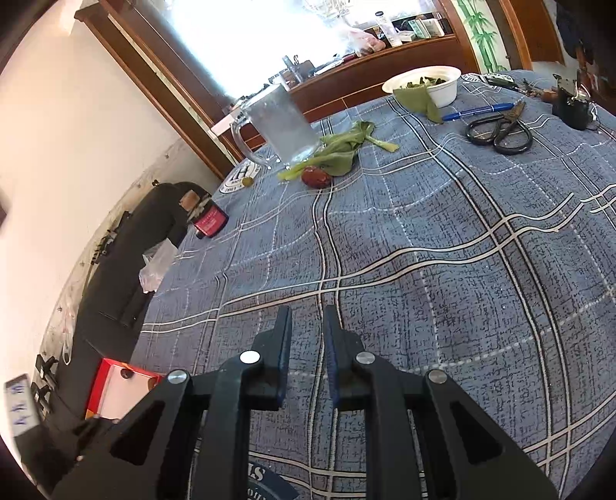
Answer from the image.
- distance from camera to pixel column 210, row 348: 22.9 cm
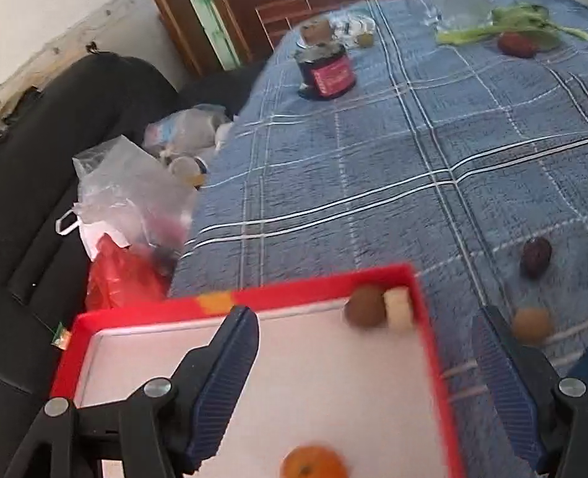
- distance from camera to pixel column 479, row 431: 15.5 cm
